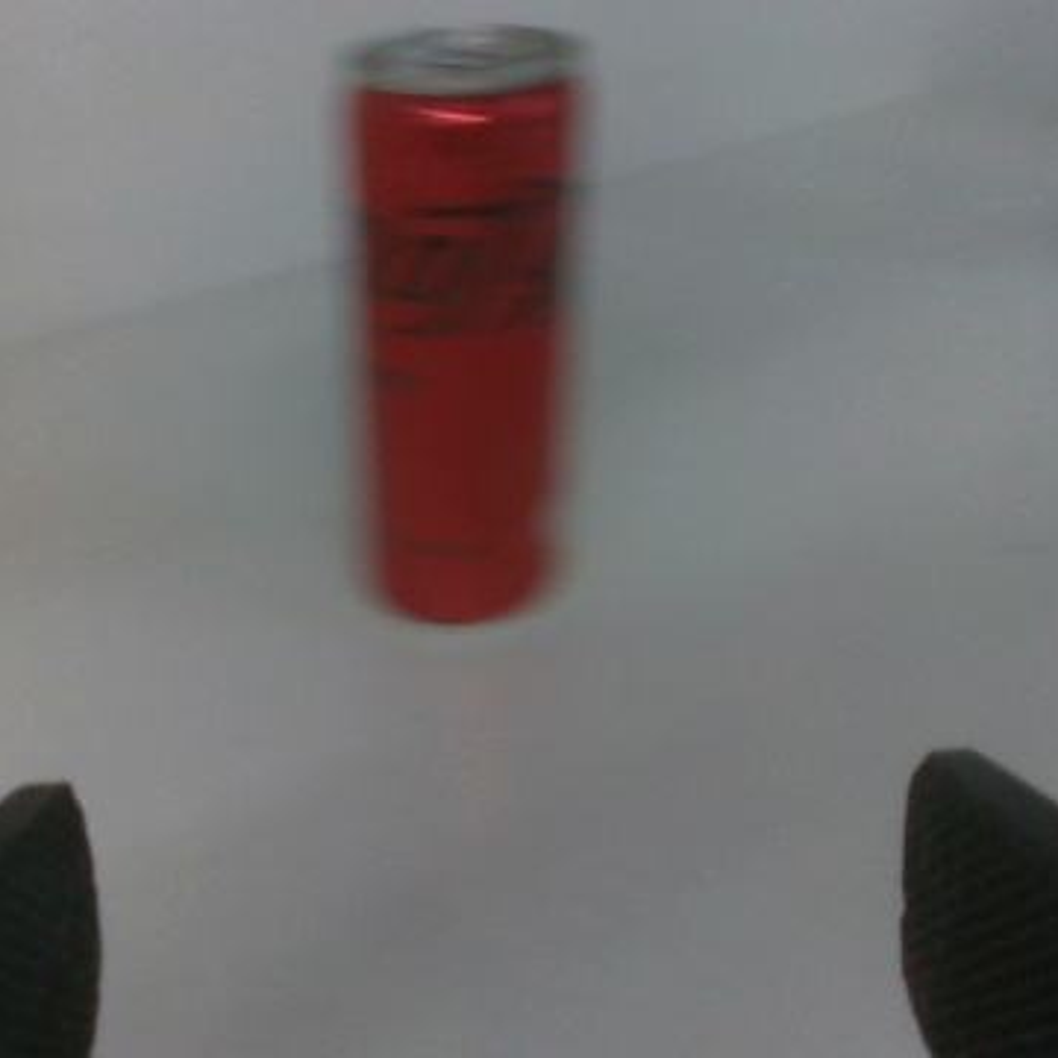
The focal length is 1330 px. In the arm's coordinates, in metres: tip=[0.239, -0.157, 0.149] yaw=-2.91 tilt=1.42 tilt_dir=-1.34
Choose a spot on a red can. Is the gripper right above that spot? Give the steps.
Red can: pixel (462, 310)
Where the gripper would land: below the image
Offset right in the image ~ -0.003 m
Offset up in the image ~ 0.205 m
Image right, in the arm's axes = (cos(yaw), sin(yaw)) = (cos(-2.91), sin(-2.91)) = (-0.973, -0.230)
Image up, in the arm's axes = (-sin(yaw), cos(yaw)) = (0.230, -0.973)
Move = offset right * image right + offset up * image up = -0.003 * (-0.973, -0.230) + 0.205 * (0.230, -0.973) = (0.050, -0.199) m
Target = tip + move = (0.239, -0.157) + (0.050, -0.199) = (0.289, -0.356) m
Length of the move = sqrt(0.050**2 + (-0.199)**2) = 0.205 m
Lined up (within 0.02 m)? 0.205 >= 0.02, so no
